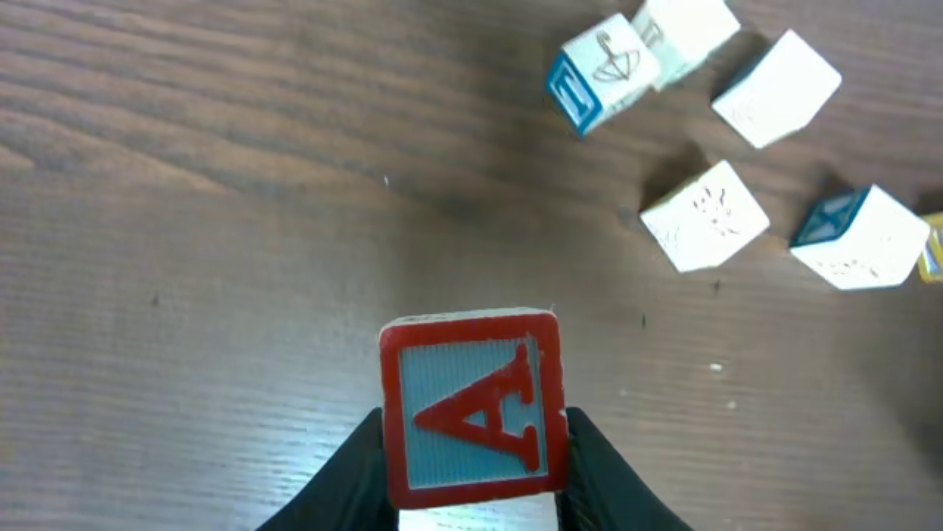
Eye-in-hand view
Side to side, the width of the block at x=469, y=362 is about 1.2 in.
Seen from the camera, the block at x=469, y=362 lies at a depth of 3.1 in.
